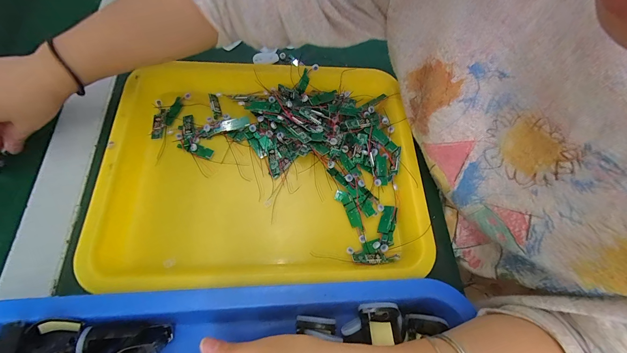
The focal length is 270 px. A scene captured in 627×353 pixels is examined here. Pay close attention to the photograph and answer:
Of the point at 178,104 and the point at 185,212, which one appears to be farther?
the point at 178,104

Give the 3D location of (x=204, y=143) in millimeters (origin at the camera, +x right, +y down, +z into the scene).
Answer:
(-129, -40, 324)

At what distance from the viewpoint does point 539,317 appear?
8.36 inches

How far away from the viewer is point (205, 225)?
294 millimetres

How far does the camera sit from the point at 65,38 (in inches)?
10.04

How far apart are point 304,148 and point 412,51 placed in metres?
0.147

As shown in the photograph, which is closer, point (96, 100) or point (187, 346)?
point (187, 346)

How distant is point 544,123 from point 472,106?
0.056m

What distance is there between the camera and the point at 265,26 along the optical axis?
24.3 centimetres

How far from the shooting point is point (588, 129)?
162 millimetres

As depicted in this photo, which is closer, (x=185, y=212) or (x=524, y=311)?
(x=524, y=311)

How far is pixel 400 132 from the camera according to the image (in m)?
0.326

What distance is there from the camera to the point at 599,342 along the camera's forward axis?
17.8 centimetres

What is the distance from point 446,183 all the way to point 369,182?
0.276 ft

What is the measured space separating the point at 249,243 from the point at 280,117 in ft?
0.480

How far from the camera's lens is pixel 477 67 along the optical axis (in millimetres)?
211

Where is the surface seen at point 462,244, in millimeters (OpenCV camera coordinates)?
(170, 78, 312)

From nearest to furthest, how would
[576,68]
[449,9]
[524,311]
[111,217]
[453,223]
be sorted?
1. [576,68]
2. [449,9]
3. [524,311]
4. [111,217]
5. [453,223]

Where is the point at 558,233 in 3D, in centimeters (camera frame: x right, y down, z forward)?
(18.0, 4.1, 20.1)

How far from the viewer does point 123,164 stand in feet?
0.929

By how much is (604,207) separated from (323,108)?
0.255 meters

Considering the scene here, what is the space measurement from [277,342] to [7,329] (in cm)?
19.5

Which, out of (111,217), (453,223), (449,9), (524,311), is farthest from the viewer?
(453,223)
